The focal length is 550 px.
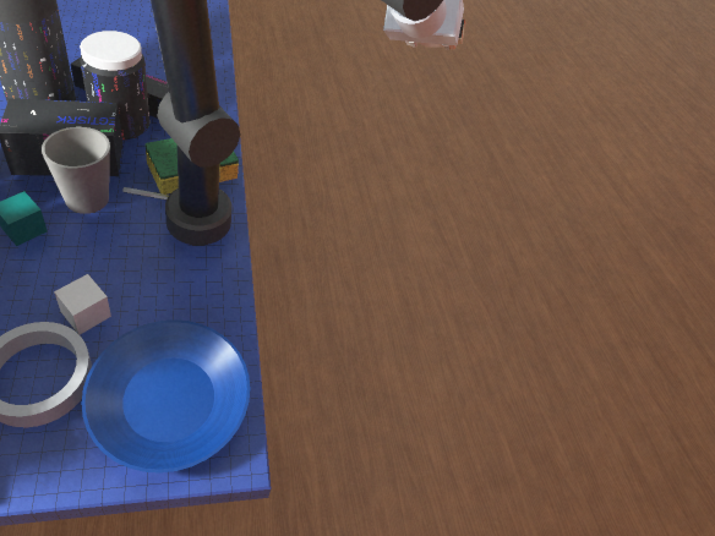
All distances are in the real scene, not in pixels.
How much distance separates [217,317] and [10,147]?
0.331 m

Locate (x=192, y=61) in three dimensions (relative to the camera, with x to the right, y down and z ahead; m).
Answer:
(-0.146, -0.183, 0.467)

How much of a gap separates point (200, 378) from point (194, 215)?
195 mm

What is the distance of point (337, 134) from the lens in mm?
2376

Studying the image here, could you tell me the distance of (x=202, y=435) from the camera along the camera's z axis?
506 millimetres

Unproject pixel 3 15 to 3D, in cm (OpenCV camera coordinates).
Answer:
(-40.9, -29.1, 58.5)

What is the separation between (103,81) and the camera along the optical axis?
65.2 centimetres

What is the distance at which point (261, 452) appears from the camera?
1.697 feet

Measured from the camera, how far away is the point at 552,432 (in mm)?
1698

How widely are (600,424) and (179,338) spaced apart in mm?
1560

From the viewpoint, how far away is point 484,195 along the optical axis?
2.322 metres

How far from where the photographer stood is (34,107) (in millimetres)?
639

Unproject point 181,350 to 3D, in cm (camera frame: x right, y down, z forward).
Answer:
(-18.0, 8.5, 55.3)

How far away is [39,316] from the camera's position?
54.8cm

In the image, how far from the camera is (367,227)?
206.2cm
